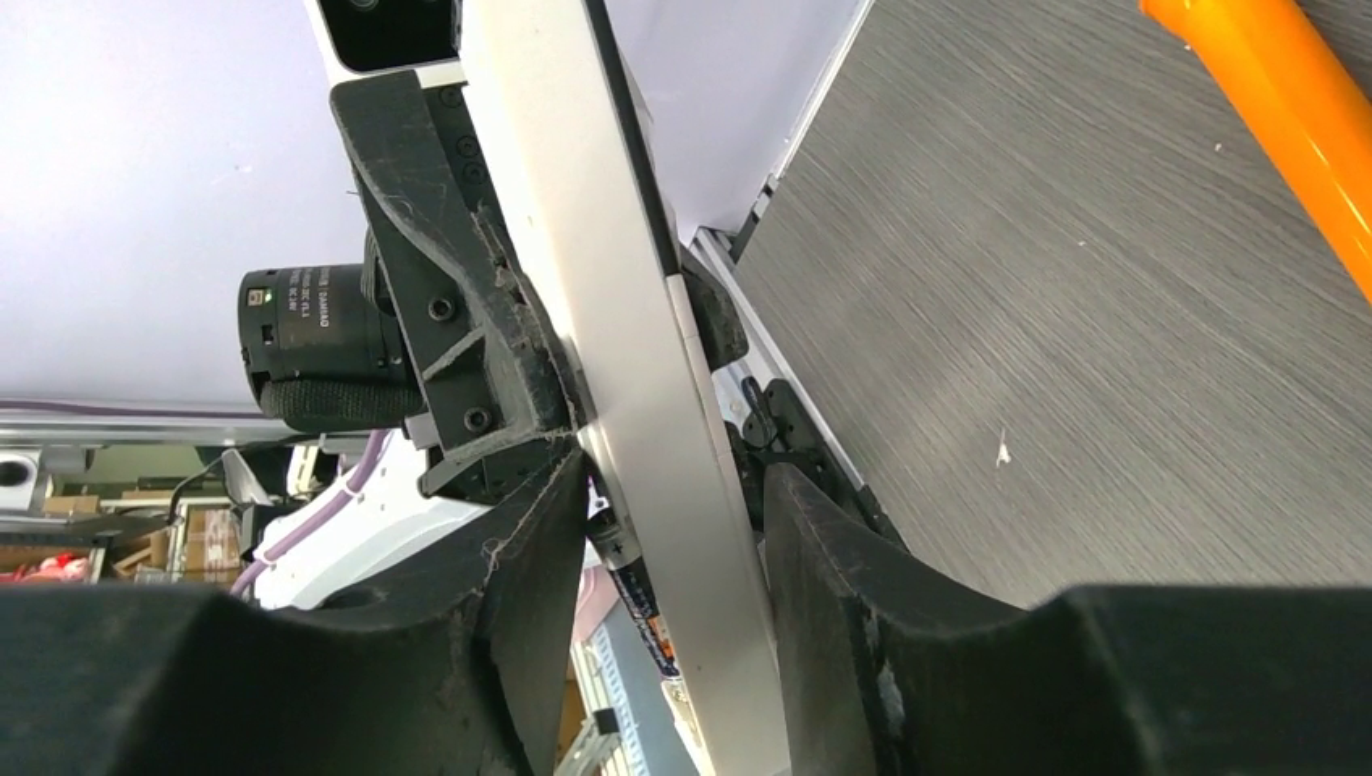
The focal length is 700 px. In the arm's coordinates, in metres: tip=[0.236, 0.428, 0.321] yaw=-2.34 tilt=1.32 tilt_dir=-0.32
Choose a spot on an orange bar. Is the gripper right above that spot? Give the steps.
Orange bar: at (1278, 97)
Where the gripper would land: (1276, 494)
Gap right in the image ≈ 0.033 m
Gap up in the image ≈ 0.157 m
Image right, in the arm's axes = (cos(yaw), sin(yaw)) = (cos(-2.34), sin(-2.34)) = (-0.696, -0.718)
Image up, in the arm's axes = (-sin(yaw), cos(yaw)) = (0.718, -0.696)
Move = gap right * image right + gap up * image up = 0.033 * (-0.696, -0.718) + 0.157 * (0.718, -0.696) = (0.090, -0.133) m
Target = tip + move = (0.236, 0.428) + (0.090, -0.133) = (0.326, 0.295) m
Length of the move = sqrt(0.090^2 + (-0.133)^2) = 0.161 m
Lined up (within 0.02 m)? 0.161 >= 0.02, so no
